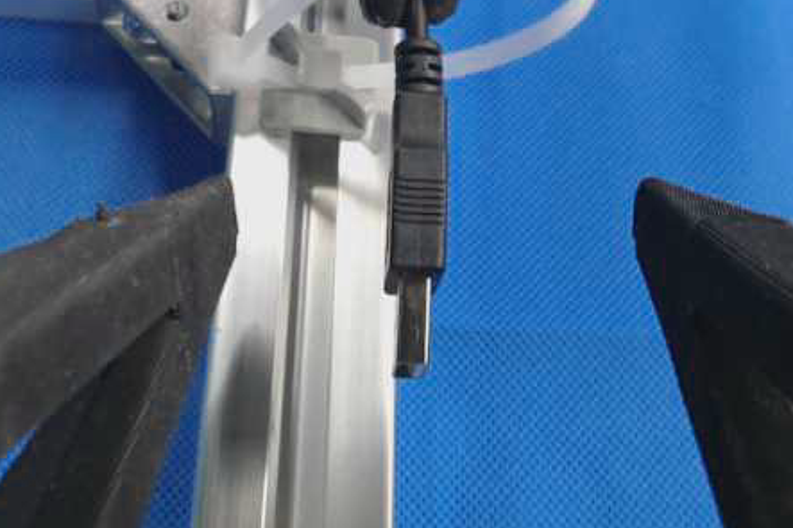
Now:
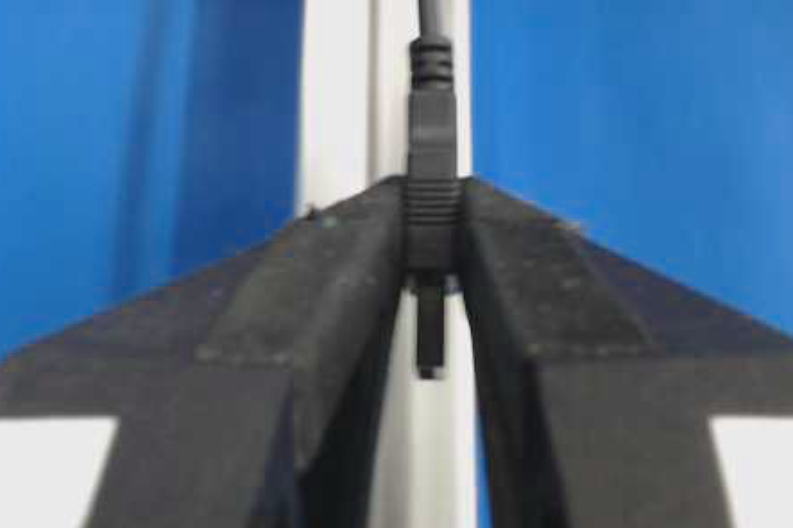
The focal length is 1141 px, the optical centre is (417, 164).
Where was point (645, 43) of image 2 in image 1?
[614, 387]
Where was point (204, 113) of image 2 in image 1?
hidden
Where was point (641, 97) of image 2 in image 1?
[610, 457]
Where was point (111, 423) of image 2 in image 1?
out of view
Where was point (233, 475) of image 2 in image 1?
on the gripper
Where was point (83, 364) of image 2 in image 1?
on the gripper
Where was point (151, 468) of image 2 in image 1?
on the gripper
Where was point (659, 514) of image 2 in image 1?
on the gripper
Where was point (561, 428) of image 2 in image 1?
on the gripper
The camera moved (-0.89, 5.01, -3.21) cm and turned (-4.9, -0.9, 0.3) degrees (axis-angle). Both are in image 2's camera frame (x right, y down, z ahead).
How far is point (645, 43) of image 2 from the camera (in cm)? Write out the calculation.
Same point in image 1: (614, 387)
Lens distortion: small
Corrected for the turn = (614, 387) rotated by (4.9, 0.9, -0.3) degrees = (631, 287)
Parallax in y = 287 - 43 = 244 px
Pixels from centre = 287 - 164 = 123 px
Depth = (focal length * move down - pixels from centre * move ahead) / parallax = (1141 * 5.01 - 123 * (-3.21)) / 244 = (5716.41 - (-394.83)) / 244 = 6111.24 / 244 = 25.0 cm
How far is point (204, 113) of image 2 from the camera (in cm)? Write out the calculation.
Same point in image 1: hidden, so can't triangulate
Depth by eye ≈ 21.6 cm
